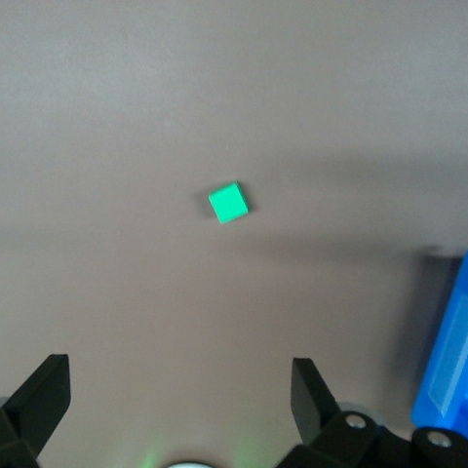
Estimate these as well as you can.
The green cube measures 3.7 cm across.
